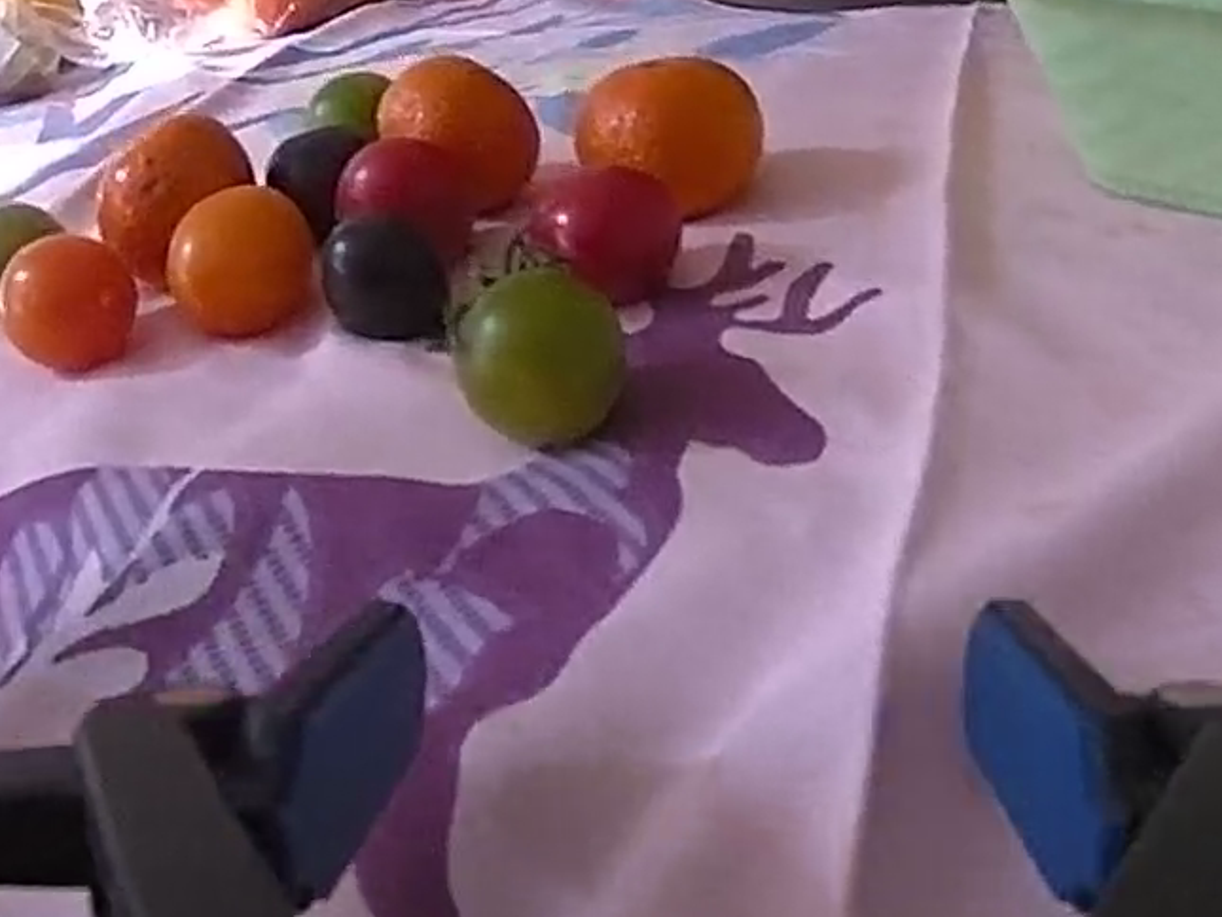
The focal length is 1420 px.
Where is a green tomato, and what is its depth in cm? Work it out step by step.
Position in the image: (542, 357)
Edges: (478, 294), (605, 421)
Apparent size = sqrt((605 - 478)^2 + (421 - 294)^2) = 180 px
Real size: about 2.9 cm
Depth = focal length * real size / apparent size = 1420 * 2.9 / 180 = 22.9 cm
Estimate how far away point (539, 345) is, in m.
0.221
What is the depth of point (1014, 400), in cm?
21.8
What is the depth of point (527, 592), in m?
0.195
